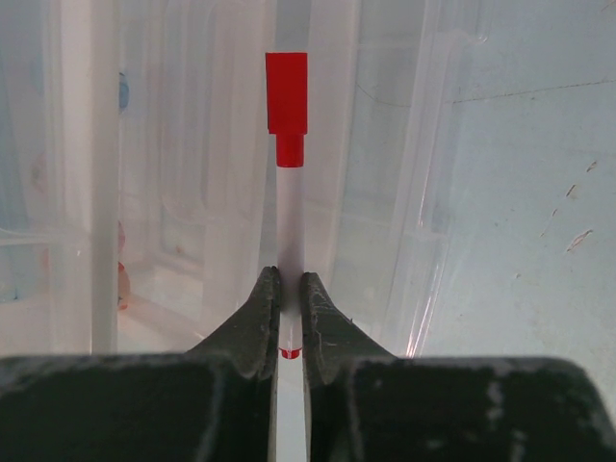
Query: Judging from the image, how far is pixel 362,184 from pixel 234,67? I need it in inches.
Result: The segment joining pixel 362,184 and pixel 234,67 has a length of 5 inches.
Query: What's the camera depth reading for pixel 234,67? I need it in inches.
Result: The distance between the lens and pixel 234,67 is 10 inches.
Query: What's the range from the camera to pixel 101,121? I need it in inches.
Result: The camera depth at pixel 101,121 is 4 inches.
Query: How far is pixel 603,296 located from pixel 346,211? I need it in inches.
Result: The distance from pixel 603,296 to pixel 346,211 is 5 inches.
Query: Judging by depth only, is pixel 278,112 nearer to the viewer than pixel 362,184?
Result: Yes
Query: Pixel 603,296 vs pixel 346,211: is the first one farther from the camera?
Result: No
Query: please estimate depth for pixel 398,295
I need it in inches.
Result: Looking through the camera, pixel 398,295 is about 8 inches away.
